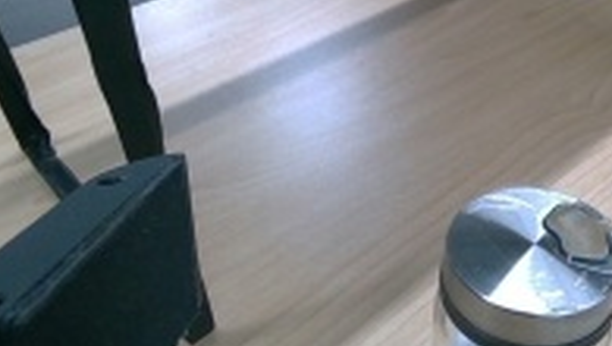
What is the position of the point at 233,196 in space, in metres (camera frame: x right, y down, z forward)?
(-0.041, 0.014, 0.428)

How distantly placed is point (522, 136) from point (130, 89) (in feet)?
0.869

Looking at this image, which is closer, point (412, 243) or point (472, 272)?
point (472, 272)

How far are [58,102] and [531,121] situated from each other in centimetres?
33.4

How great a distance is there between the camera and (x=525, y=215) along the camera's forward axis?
8.73 inches

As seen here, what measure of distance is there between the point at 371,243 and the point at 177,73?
0.228 metres

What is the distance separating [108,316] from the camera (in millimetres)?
77

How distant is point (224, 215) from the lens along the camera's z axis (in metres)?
0.418

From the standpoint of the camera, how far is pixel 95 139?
48.5cm

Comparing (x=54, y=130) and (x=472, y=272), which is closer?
(x=472, y=272)

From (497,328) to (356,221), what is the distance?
0.646 ft

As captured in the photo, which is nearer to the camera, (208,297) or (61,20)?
(208,297)

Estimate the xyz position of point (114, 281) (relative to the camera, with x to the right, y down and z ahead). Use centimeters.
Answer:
(-2.0, 1.1, 7.8)

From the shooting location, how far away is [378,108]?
1.528ft

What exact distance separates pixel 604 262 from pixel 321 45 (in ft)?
1.206

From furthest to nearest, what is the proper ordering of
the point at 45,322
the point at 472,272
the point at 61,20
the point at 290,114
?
1. the point at 61,20
2. the point at 290,114
3. the point at 472,272
4. the point at 45,322

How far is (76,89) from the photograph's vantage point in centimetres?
53.1

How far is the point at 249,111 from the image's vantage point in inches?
19.05

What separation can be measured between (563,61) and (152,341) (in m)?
0.458

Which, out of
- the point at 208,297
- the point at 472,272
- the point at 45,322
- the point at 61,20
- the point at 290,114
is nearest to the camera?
the point at 45,322

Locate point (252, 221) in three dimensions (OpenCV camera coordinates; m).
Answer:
(-0.029, 0.028, 0.410)

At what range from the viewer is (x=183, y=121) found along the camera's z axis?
0.489 metres

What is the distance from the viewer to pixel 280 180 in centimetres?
43.1
